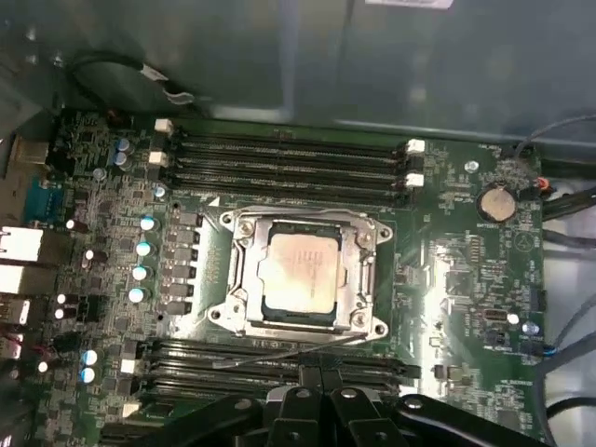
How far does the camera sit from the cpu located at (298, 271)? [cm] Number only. 21
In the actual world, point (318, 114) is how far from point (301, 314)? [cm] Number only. 12
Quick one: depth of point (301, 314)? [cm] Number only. 21
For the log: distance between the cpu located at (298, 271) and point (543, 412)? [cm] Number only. 16
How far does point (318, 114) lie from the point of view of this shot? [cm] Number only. 22
